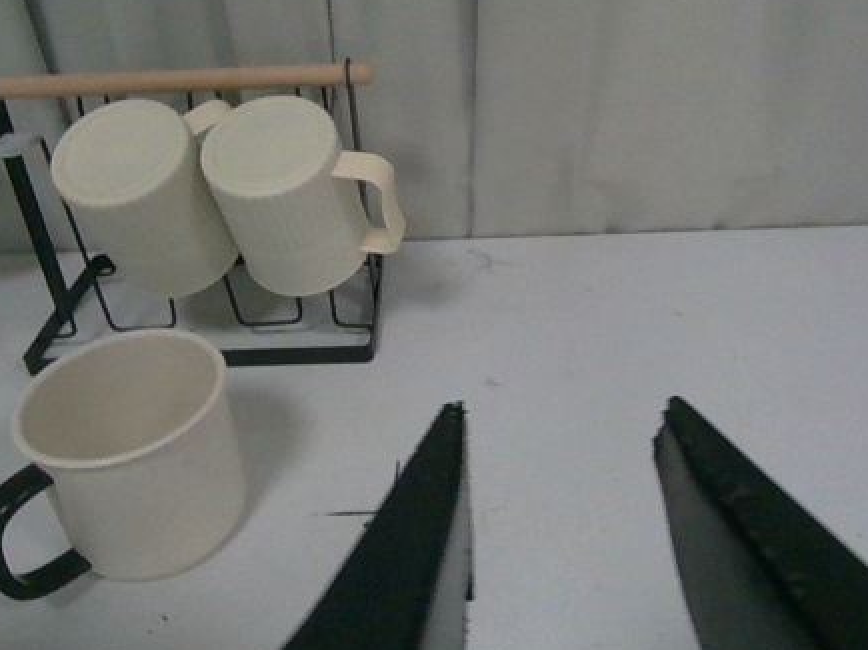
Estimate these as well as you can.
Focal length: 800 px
1. Is the fingertip distance to the wooden bar at [283, 77] shorter than 0.2 metres? Answer in JSON.
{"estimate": false}
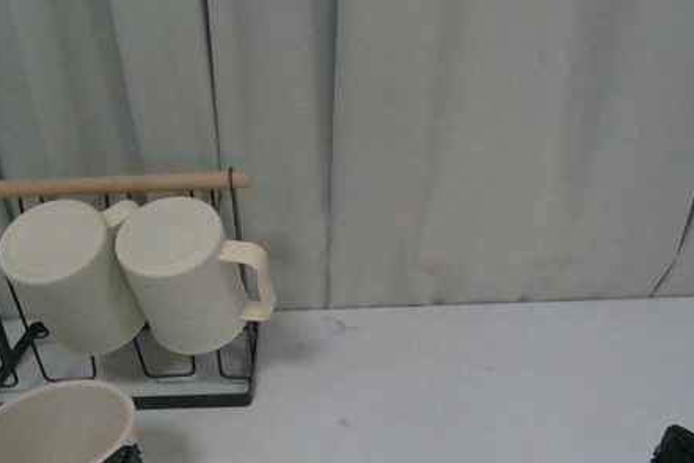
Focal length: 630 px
2. Is the fingertip distance to the white mug at [49, 435] shorter than 0.6 metres? Answer in JSON.
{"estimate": true}
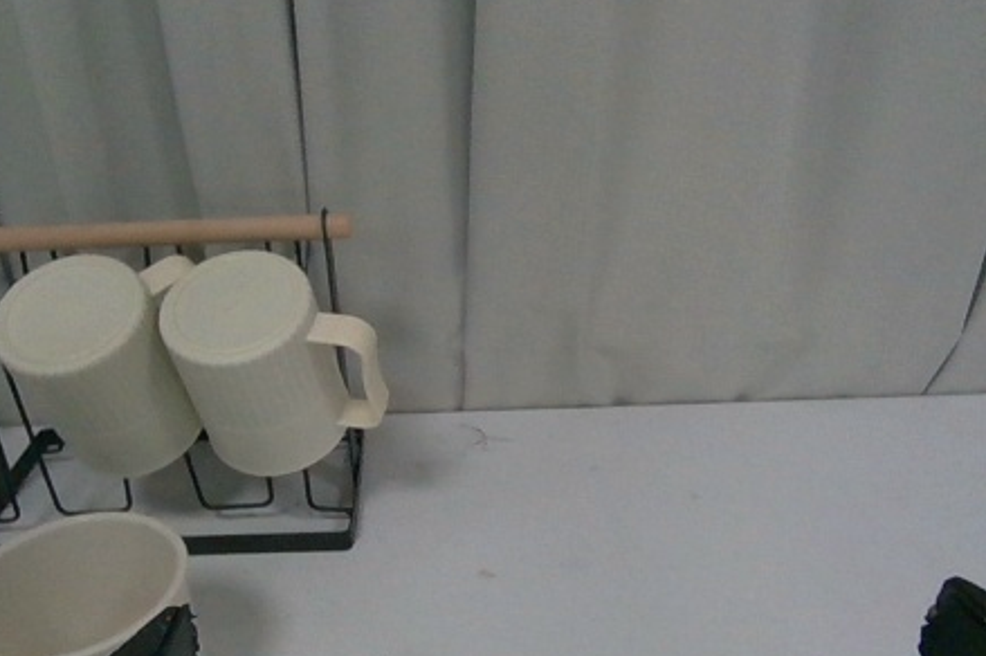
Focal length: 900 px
3. Is the fingertip distance to the cup at [250, 338] shorter than 0.6 metres? Answer in JSON.
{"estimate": true}
